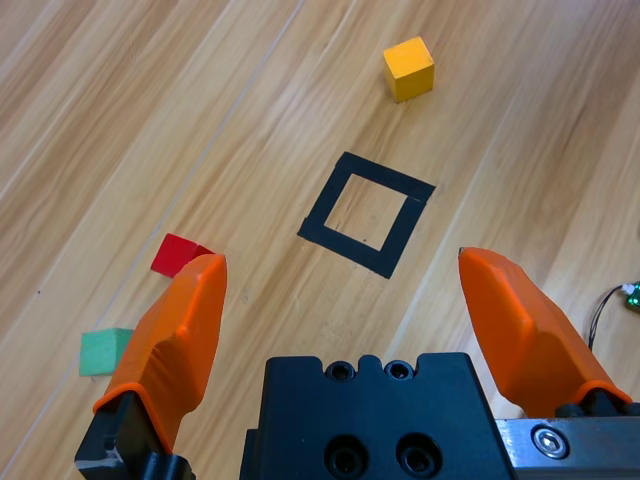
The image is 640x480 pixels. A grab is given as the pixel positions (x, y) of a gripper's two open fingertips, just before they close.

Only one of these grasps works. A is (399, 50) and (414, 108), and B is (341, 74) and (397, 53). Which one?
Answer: A

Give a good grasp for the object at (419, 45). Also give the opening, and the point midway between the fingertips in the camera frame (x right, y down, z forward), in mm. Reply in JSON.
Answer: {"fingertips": [[379, 89], [437, 66]], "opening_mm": 64, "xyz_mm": [93, -173, 411]}

